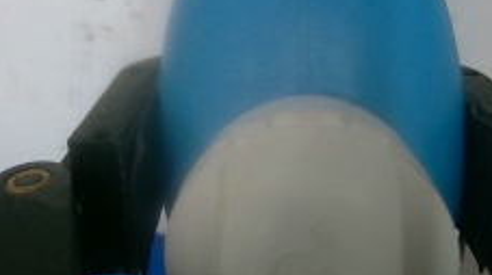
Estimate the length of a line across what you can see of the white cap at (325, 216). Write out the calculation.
Actual size: about 3.9 cm
Endpoints: (172, 216), (449, 216)
Apparent size = 449 - 172 = 277 px
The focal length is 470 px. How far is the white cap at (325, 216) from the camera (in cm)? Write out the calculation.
Depth = focal length * actual size / apparent size = 470 * 3.9 / 277 = 6.6 cm
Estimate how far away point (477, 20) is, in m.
0.31
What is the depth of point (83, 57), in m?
0.36
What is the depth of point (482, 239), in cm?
8.2
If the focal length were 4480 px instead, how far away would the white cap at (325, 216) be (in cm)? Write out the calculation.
Depth = focal length * actual size / apparent size = 4480 * 3.9 / 277 = 63.1 cm
